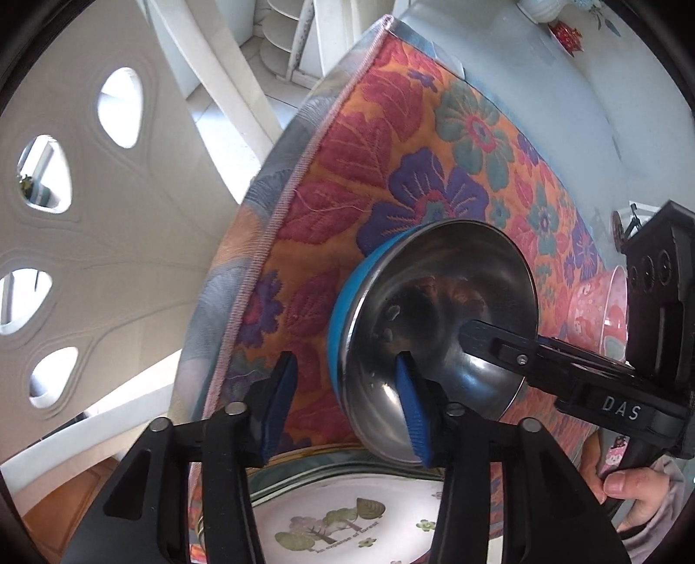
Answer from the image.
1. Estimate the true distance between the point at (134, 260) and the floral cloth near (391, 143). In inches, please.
About 7.7 inches, straight-line.
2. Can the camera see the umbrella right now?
No
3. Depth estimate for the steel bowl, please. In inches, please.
Close to 5.2 inches.
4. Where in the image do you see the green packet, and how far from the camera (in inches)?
This photo doesn't show any green packet.
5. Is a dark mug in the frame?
No
